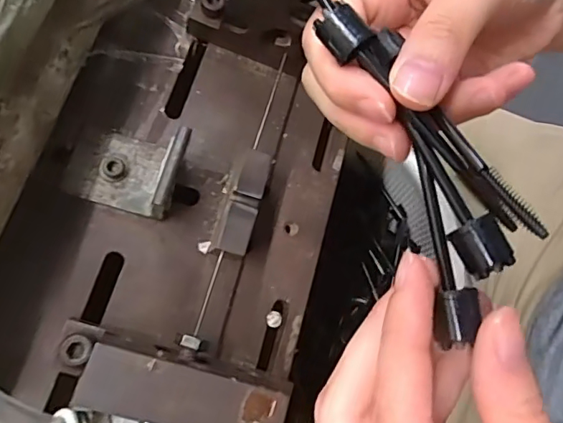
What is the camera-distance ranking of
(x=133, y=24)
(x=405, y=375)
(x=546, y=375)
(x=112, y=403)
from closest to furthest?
1. (x=405, y=375)
2. (x=112, y=403)
3. (x=133, y=24)
4. (x=546, y=375)

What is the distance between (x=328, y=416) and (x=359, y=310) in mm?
343

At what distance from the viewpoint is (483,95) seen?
6.01 inches

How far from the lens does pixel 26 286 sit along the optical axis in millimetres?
243

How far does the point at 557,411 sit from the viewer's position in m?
0.327

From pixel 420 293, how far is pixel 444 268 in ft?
0.060

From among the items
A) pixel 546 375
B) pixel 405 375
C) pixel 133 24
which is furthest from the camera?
pixel 546 375

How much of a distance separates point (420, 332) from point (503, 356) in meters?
0.022

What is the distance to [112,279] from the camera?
245 mm

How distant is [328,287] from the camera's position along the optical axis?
1.558ft

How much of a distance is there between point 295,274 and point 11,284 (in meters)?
0.134

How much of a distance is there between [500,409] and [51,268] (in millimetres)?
200

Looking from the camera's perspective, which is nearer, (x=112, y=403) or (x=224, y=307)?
(x=112, y=403)

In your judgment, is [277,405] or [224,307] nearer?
[277,405]

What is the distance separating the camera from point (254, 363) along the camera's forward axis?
255mm

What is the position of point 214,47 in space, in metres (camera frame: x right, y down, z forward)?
(-0.037, -0.092, 0.271)

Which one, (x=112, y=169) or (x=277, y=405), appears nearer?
(x=277, y=405)

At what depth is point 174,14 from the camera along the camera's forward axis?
269 mm

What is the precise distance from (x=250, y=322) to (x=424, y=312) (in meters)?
0.138

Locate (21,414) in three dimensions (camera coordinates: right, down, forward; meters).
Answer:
(-0.080, 0.062, 0.169)

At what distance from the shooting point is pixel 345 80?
15.0 centimetres

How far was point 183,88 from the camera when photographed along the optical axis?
0.874ft

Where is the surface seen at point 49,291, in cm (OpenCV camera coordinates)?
(-10.6, 3.5, 24.2)
